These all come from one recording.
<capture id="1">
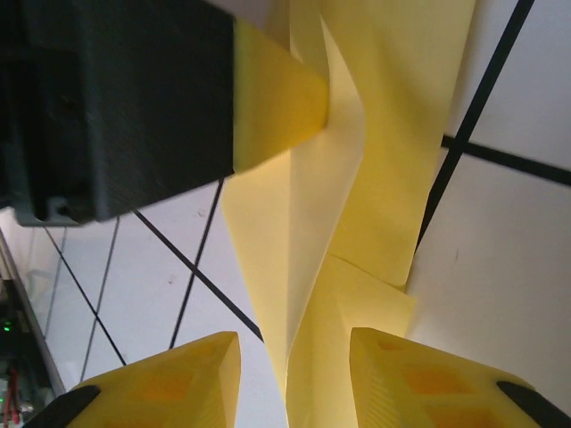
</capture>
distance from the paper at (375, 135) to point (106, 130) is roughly 8.3 centimeters
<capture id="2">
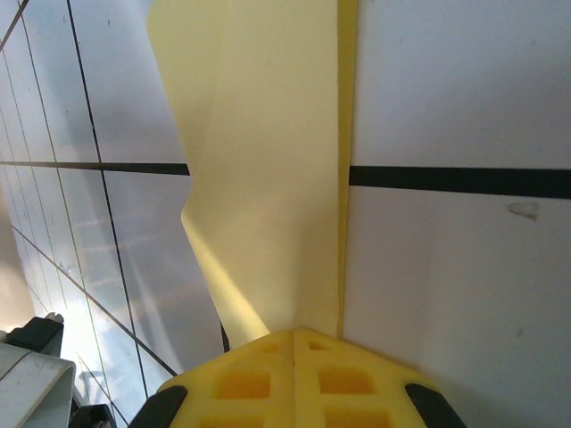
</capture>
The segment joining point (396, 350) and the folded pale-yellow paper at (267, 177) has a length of 4.8 centimeters.
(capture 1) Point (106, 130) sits 7.3 centimeters from the camera.
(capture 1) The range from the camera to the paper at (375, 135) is 11.9 centimeters.
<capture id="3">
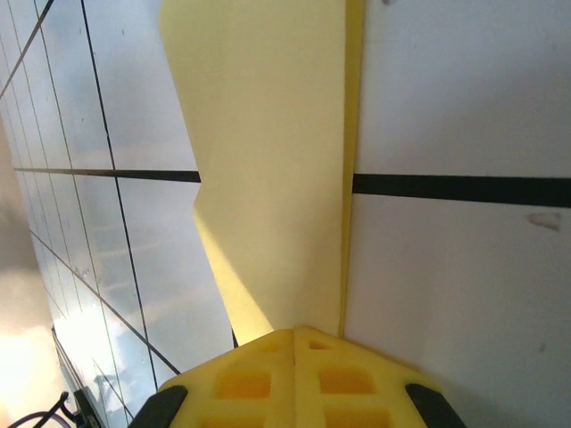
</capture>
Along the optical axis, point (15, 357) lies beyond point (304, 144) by 56.6 centimeters.
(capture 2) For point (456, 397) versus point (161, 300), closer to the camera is point (456, 397).
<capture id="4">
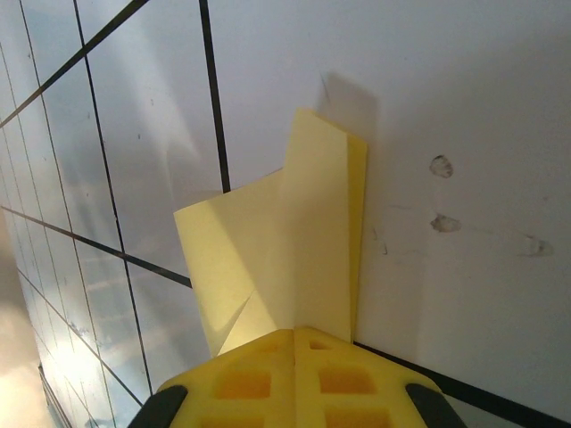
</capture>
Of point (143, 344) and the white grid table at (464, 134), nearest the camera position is the white grid table at (464, 134).
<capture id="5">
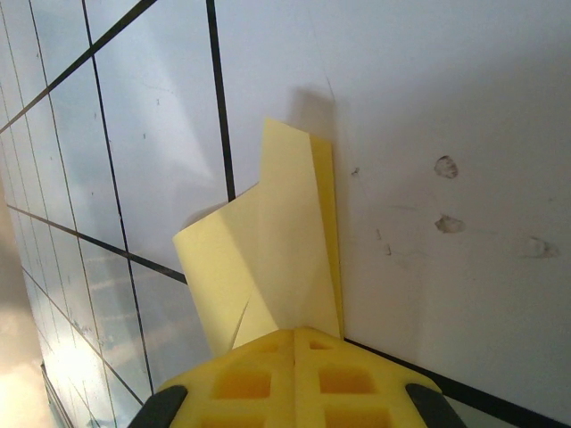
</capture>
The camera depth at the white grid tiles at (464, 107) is 5.5 centimeters.
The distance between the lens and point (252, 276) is 10.3 centimeters.
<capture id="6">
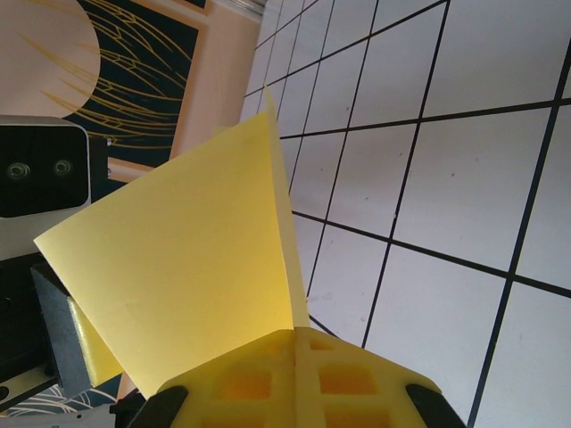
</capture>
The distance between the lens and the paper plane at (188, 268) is 11.1 centimeters.
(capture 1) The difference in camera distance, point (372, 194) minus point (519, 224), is 2.7 centimeters.
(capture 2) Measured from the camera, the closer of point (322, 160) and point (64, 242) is point (322, 160).
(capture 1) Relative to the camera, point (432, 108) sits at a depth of 10.8 centimeters.
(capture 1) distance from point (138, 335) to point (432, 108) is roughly 21.7 centimeters
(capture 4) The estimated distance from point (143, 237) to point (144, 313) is 4.4 centimeters.
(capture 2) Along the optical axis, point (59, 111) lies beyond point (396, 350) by 14.3 centimeters.
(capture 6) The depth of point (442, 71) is 27.1 centimeters.
